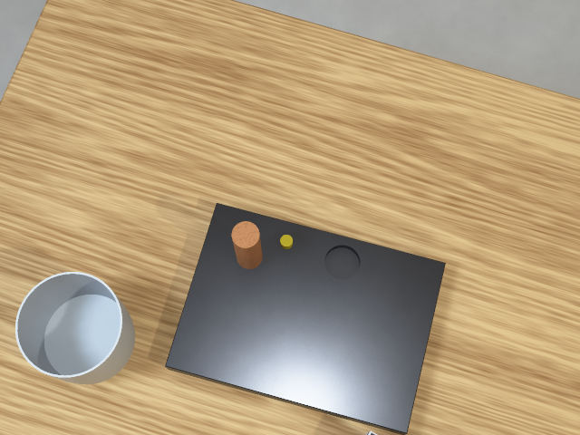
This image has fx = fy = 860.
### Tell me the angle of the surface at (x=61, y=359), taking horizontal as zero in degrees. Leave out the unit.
0

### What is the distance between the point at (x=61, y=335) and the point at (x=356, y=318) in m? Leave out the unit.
0.179

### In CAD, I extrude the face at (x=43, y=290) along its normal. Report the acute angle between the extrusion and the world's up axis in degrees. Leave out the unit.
89

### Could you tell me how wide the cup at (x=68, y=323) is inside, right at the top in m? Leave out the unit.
0.057

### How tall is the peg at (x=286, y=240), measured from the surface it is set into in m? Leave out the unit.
0.006

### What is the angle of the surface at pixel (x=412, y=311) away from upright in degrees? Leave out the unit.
90

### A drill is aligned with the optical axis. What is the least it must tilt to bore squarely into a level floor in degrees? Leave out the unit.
17

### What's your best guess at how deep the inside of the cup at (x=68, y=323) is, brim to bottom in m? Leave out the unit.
0.048

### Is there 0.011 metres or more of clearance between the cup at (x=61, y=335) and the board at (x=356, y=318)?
yes

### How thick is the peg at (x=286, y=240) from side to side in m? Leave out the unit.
0.008

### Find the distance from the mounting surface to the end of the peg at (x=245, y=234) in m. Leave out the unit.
0.049

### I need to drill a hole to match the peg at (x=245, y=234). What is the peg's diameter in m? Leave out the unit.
0.016

